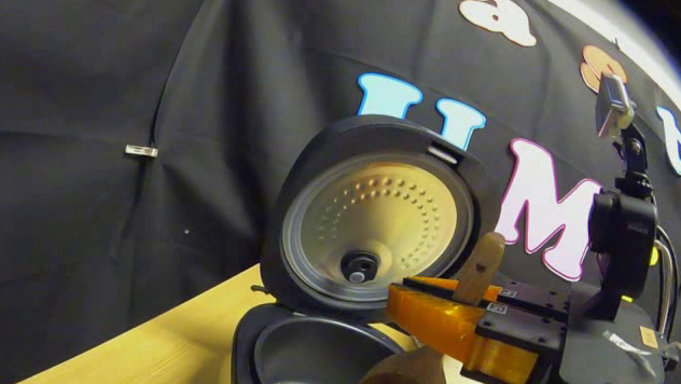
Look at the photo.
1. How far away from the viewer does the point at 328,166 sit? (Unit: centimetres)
30.0
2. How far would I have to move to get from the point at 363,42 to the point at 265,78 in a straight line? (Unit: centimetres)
29.8
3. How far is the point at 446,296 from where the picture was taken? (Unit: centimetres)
23.7
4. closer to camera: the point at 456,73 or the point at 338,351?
point at 338,351
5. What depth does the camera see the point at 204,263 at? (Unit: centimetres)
87.4
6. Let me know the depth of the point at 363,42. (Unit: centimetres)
88.5
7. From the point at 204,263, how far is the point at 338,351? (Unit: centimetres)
64.1
